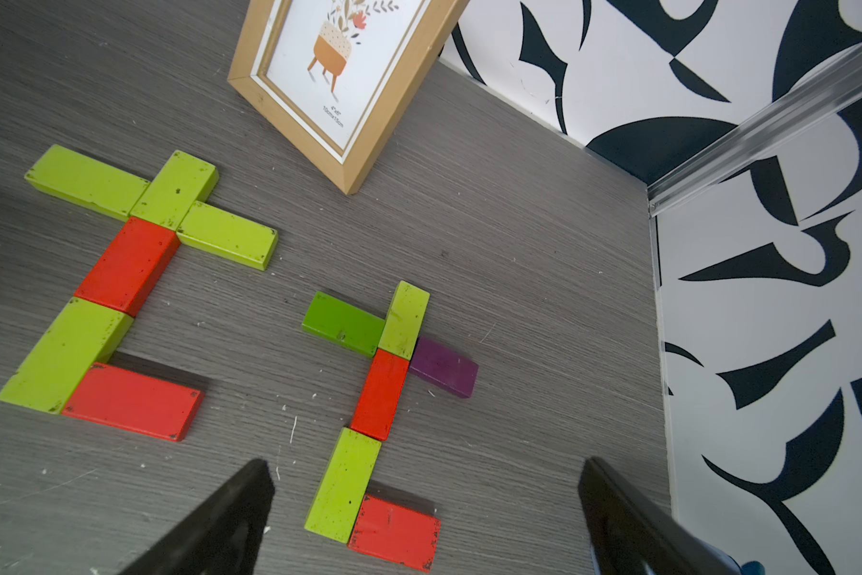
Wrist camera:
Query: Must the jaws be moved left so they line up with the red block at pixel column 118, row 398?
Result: Yes
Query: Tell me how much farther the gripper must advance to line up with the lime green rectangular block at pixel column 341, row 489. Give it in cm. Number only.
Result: 7.5
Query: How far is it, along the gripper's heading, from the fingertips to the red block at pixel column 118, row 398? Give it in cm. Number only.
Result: 8.0
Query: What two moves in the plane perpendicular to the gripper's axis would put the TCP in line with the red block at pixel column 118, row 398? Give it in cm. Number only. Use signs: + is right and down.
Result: (-18.9, 5.2)
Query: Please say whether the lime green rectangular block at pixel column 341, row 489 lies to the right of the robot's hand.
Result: No
